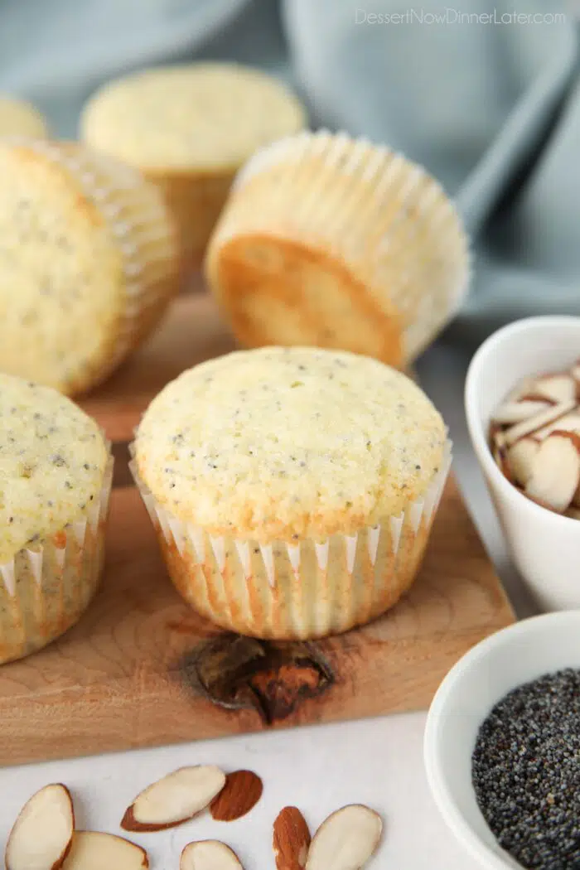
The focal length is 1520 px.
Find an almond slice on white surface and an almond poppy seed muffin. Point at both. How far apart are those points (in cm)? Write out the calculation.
Almond slice on white surface: at (174, 799), depth ≈ 31.7 cm
Almond poppy seed muffin: at (291, 488), depth ≈ 31.9 cm
Difference across the image ≈ 6.9 cm
Depth difference = 31.9 - 31.7 = 0.2 cm
Total distance = √(difference across the image² + depth difference²) = √(6.9² + 0.2²) = 6.9 cm
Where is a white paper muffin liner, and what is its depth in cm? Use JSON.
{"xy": [297, 571], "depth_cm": 32.4}
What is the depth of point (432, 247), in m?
0.413
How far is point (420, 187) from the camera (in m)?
0.413
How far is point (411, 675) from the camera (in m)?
0.334
